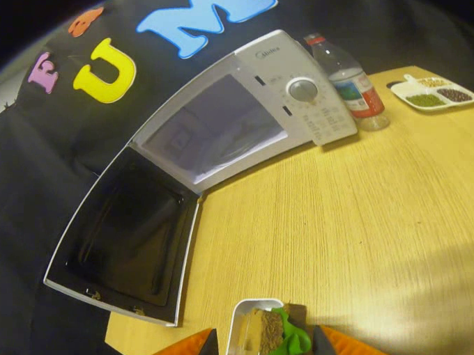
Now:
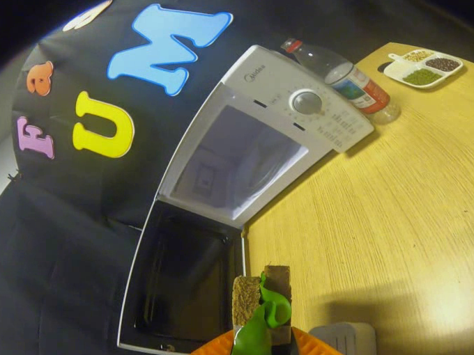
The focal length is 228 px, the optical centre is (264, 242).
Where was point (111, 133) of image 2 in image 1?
[112, 79]
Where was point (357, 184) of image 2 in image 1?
[323, 176]
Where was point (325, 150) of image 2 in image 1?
[303, 140]
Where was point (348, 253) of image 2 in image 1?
[293, 237]
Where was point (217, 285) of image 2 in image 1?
[160, 247]
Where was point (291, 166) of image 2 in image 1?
[266, 146]
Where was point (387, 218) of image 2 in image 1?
[341, 212]
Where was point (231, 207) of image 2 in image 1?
[196, 172]
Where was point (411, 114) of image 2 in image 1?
[398, 129]
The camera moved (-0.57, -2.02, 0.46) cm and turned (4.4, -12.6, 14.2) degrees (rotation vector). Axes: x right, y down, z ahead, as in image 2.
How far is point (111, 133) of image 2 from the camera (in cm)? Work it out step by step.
In image 1: (112, 79)
Lens distortion: too large to triangulate
Depth by eye ≈ 59.4 cm
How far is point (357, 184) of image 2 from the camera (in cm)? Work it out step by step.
In image 1: (323, 176)
Lens distortion: too large to triangulate
Depth by eye ≈ 30.6 cm
